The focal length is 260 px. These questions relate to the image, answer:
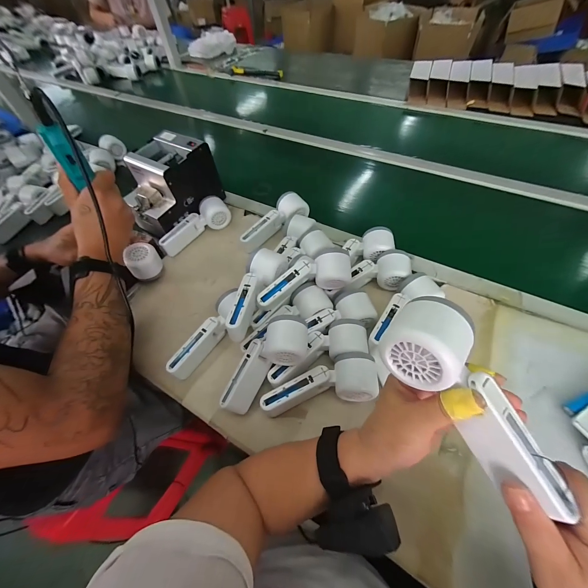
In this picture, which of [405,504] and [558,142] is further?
[558,142]

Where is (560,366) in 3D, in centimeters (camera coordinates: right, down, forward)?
(38.8, 10.6, 38.3)

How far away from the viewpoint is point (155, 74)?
1.129 meters

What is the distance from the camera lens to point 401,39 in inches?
69.60

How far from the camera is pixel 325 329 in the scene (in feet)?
1.394

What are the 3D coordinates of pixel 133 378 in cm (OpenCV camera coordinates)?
(-30.7, 16.2, 50.5)

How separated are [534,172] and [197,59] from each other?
6.732 feet

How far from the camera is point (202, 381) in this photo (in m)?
0.416

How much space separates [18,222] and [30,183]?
0.410 feet

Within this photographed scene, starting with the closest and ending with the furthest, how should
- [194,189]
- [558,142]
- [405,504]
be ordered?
[405,504]
[194,189]
[558,142]

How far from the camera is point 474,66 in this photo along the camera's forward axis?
2.773 ft

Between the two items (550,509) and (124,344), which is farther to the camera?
(124,344)

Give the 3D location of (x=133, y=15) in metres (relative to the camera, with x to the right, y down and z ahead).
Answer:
(-0.877, -1.522, 1.442)

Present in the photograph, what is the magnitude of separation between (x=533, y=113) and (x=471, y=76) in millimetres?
216

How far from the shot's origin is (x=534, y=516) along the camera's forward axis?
0.179 m

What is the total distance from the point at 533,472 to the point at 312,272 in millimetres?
322

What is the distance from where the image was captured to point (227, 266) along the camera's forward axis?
55.6 cm

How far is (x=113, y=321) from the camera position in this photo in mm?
364

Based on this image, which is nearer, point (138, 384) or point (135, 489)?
point (138, 384)

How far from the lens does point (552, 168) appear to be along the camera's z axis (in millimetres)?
1593

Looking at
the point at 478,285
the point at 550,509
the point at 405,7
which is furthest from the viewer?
the point at 405,7

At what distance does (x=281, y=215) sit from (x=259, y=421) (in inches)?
15.48

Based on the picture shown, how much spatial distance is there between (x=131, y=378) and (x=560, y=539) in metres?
0.586
